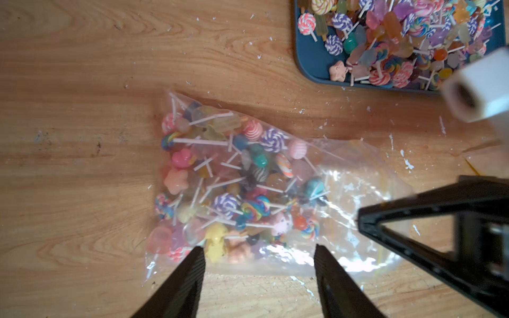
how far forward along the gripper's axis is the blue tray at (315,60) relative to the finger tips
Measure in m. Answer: 0.191 meters forward.
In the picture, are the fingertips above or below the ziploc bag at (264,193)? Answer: In the picture, the fingertips are below the ziploc bag at (264,193).
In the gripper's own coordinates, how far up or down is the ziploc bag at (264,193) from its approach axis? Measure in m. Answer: Move 0.027 meters down.
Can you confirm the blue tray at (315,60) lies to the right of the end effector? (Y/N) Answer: Y
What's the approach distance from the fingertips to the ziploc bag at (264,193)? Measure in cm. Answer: The ziploc bag at (264,193) is 8.2 centimeters ahead.
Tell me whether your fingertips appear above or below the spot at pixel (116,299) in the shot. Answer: The fingertips appear above the spot at pixel (116,299) in the shot.
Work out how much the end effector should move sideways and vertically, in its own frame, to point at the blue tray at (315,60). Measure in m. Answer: Move the gripper 0.074 meters right and 0.085 meters up.
